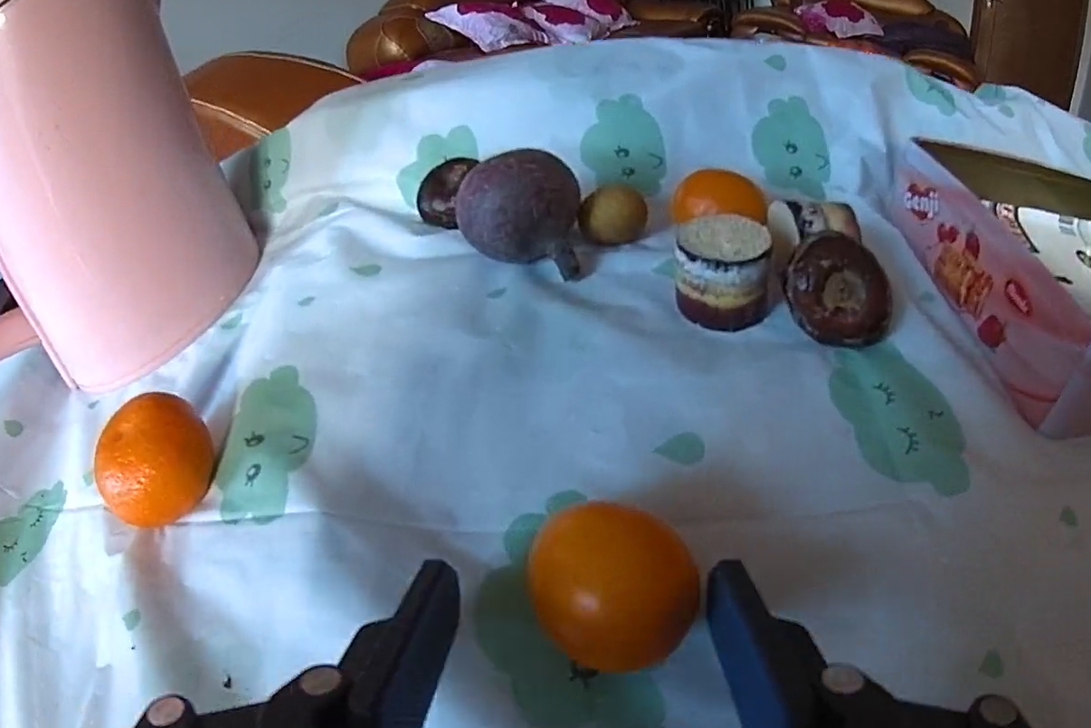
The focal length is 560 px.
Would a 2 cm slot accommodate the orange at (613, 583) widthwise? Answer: no
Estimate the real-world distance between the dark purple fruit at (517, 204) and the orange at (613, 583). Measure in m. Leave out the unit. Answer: 0.15
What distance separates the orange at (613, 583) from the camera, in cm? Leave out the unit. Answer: 10
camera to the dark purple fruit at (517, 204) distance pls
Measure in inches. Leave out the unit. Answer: 8
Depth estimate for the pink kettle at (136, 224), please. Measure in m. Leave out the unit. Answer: 0.18
